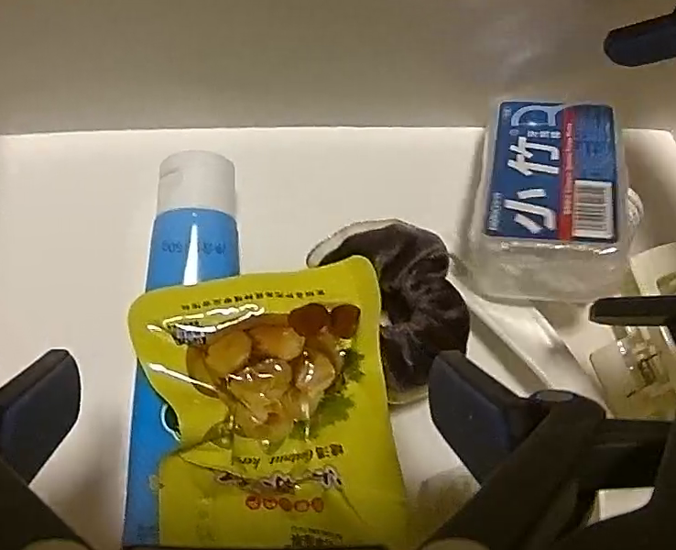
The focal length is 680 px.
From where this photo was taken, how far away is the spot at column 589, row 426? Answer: It's roughly 98 mm from the lens.
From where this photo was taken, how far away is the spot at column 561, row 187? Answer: It's roughly 240 mm from the lens.
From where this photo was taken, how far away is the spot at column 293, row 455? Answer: It's roughly 204 mm from the lens.
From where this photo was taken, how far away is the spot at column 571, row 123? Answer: It's roughly 258 mm from the lens.
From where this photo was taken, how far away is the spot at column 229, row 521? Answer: It's roughly 209 mm from the lens.
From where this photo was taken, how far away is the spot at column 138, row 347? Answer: It's roughly 214 mm from the lens.
